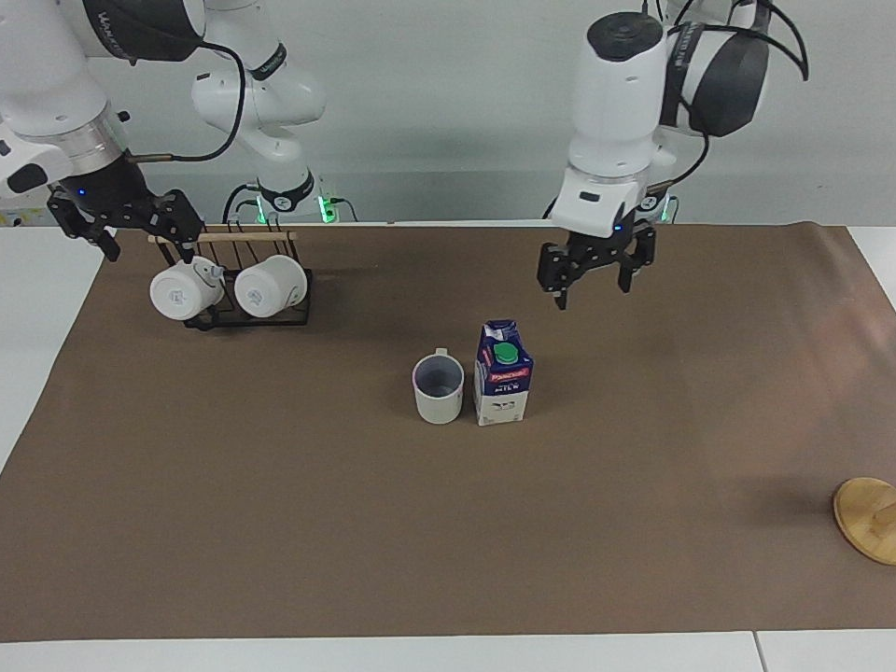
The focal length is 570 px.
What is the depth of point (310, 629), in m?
0.784
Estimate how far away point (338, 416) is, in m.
0.973
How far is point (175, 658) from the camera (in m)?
0.761
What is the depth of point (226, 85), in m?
1.074
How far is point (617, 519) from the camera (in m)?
0.879
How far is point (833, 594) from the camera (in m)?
0.823
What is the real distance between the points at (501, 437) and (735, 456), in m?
0.386
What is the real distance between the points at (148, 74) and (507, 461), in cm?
145.9
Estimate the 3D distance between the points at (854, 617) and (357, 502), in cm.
73.3
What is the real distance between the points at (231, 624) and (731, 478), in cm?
77.6
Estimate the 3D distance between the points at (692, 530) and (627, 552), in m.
0.107
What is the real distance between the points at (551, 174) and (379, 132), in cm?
58.3
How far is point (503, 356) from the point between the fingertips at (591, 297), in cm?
14.9
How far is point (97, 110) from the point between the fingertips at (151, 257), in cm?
22.0
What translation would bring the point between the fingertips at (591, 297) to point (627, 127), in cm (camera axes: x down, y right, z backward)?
-14.5, -1.5, 23.1
